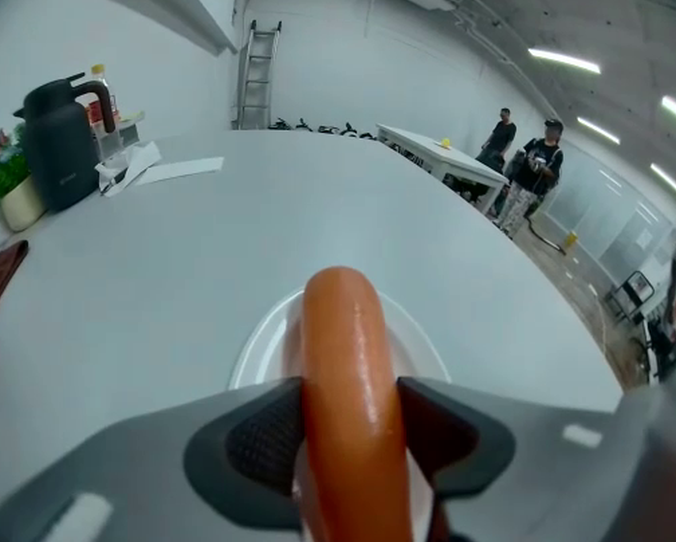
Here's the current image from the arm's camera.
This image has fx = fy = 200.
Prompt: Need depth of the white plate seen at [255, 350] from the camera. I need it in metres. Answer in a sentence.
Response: The depth is 0.106m.

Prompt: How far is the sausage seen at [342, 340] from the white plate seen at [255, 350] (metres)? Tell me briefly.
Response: Roughly 0.055m in a straight line.

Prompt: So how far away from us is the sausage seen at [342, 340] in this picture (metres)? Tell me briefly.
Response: Somewhere near 0.085m.

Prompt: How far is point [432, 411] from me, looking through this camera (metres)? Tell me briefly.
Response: About 0.066m from the camera.

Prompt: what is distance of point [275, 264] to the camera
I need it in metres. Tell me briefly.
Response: Roughly 0.172m.

